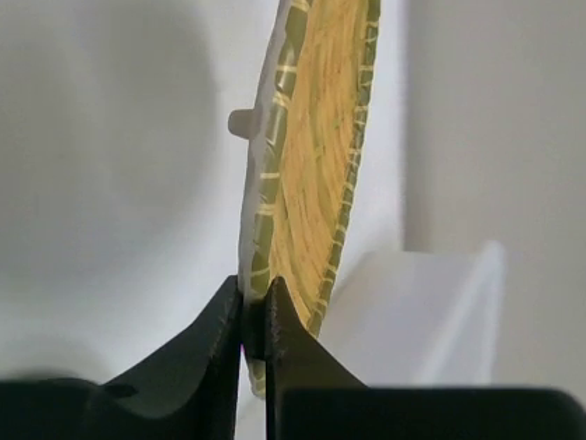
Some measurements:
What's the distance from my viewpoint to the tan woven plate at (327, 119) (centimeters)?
20.7 centimeters

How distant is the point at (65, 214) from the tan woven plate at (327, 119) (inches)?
5.4 inches

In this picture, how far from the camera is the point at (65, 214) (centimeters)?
26.0 centimeters

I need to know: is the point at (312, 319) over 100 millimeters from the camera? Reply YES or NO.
YES

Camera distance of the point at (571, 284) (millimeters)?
617 millimeters

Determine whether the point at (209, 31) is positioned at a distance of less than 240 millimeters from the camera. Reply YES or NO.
NO

